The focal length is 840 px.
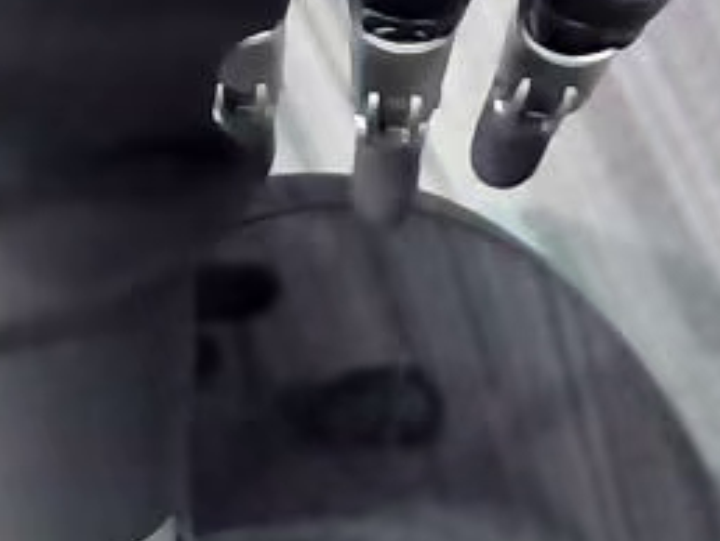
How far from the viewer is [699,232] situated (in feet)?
1.752

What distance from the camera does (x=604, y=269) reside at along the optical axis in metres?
0.563

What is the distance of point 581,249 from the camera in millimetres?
568

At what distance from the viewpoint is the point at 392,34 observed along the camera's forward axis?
148 millimetres

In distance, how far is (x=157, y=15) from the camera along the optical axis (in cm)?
6.2

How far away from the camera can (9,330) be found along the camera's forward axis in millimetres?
60

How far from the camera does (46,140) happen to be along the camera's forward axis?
5.8 cm

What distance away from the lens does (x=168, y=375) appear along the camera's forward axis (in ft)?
0.248

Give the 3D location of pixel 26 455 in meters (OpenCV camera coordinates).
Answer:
(-0.027, 0.015, 0.064)

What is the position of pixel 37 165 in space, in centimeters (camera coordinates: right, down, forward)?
(-2.2, -0.7, 5.8)

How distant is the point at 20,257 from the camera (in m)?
0.059
